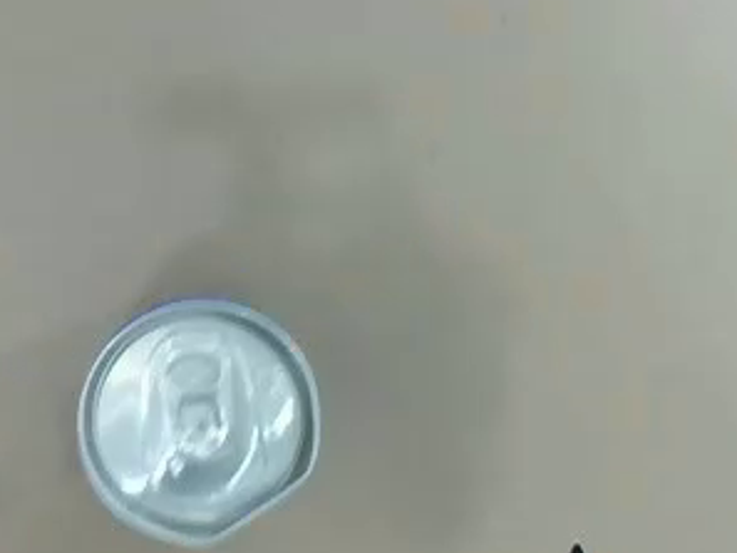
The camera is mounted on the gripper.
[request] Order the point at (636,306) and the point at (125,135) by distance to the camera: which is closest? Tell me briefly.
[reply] Should be the point at (125,135).
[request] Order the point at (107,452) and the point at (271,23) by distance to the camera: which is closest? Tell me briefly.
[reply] Should be the point at (107,452).
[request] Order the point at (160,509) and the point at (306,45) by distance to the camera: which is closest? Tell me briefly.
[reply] Should be the point at (160,509).
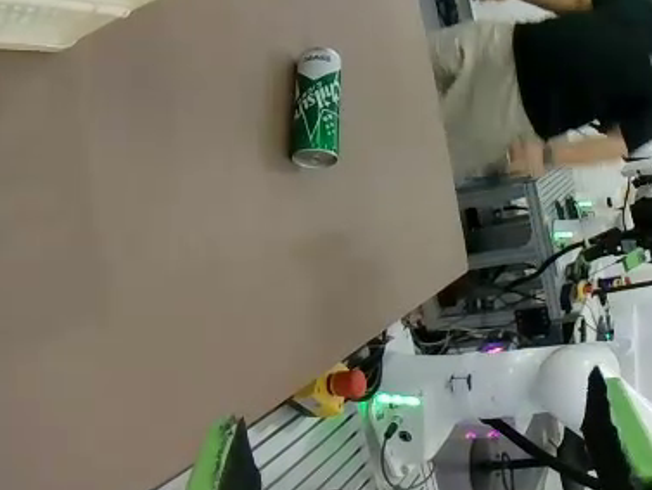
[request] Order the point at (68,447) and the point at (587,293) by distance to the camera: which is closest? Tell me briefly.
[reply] Should be the point at (68,447).
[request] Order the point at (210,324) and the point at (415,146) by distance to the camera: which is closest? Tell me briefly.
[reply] Should be the point at (210,324).
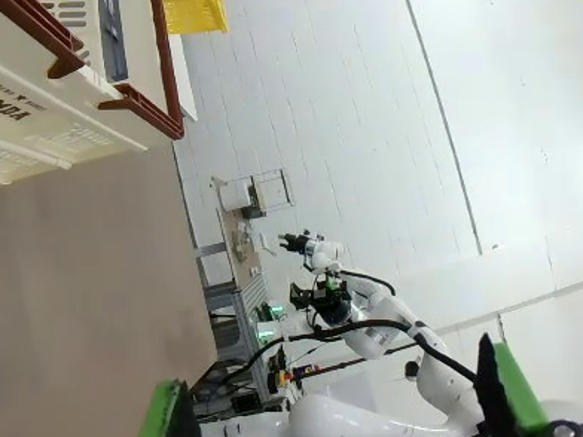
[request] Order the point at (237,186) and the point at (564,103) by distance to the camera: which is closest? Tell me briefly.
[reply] Should be the point at (237,186).
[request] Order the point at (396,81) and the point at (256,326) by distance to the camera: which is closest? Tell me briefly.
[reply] Should be the point at (256,326).
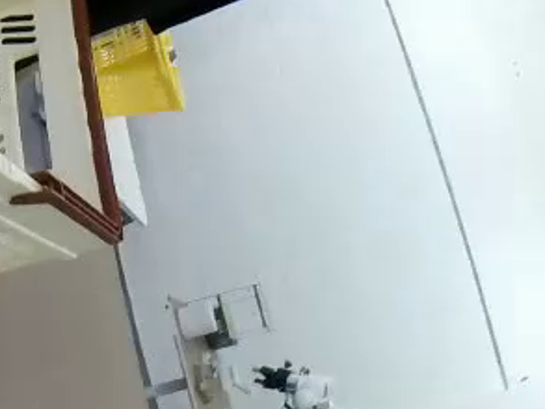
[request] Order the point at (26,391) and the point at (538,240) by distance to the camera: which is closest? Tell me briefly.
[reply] Should be the point at (26,391).
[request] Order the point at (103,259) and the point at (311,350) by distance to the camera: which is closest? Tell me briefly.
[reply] Should be the point at (103,259).
